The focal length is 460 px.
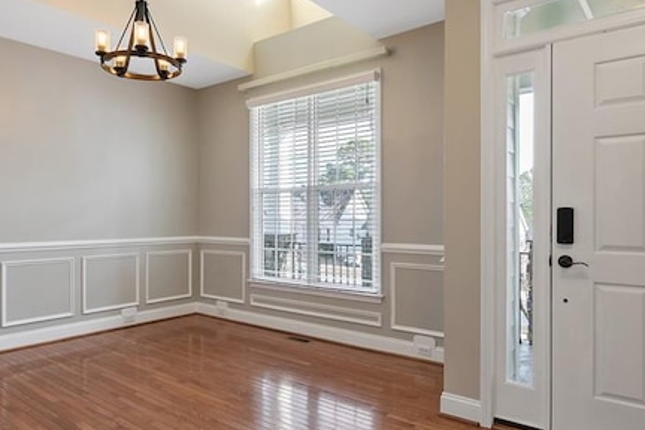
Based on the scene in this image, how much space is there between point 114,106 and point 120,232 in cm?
140

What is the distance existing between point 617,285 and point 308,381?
6.90 feet

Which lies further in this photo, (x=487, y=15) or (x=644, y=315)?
(x=487, y=15)

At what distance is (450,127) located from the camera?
3017mm

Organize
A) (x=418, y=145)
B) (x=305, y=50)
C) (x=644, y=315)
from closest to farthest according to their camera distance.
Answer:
1. (x=644, y=315)
2. (x=418, y=145)
3. (x=305, y=50)

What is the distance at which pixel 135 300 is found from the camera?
17.0 ft

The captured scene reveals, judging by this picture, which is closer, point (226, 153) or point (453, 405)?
point (453, 405)

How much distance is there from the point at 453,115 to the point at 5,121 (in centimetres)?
394

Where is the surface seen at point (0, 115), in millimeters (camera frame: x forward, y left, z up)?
(4099, 2990, 921)

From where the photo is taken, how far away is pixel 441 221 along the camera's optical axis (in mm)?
4074

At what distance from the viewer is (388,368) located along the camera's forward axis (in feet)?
12.7

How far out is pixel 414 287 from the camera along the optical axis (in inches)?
165

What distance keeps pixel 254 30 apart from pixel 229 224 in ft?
7.48

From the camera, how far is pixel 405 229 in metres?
4.27

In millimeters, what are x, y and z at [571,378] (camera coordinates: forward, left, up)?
(2582, -1335, -891)

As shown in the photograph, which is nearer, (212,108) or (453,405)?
(453,405)

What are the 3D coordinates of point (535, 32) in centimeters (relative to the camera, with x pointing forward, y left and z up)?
(275, -117, 101)

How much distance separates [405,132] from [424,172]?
16.5 inches

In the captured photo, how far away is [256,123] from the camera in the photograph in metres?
5.42

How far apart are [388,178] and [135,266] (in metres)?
3.05

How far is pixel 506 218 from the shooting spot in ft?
9.18

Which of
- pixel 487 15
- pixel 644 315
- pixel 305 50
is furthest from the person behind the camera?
pixel 305 50

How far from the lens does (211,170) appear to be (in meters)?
5.84
